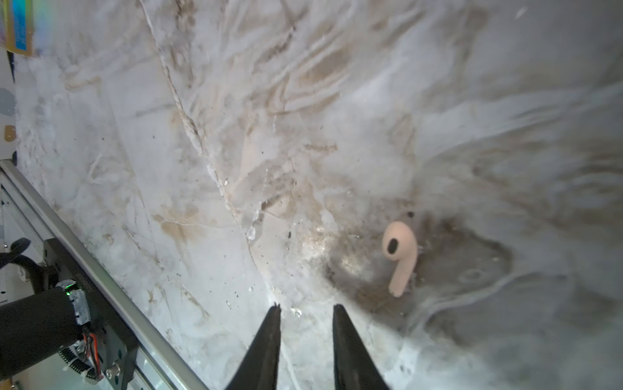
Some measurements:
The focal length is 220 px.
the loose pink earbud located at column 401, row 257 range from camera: 10.1 cm
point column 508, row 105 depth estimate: 8.0 cm
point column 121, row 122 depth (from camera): 19.2 cm
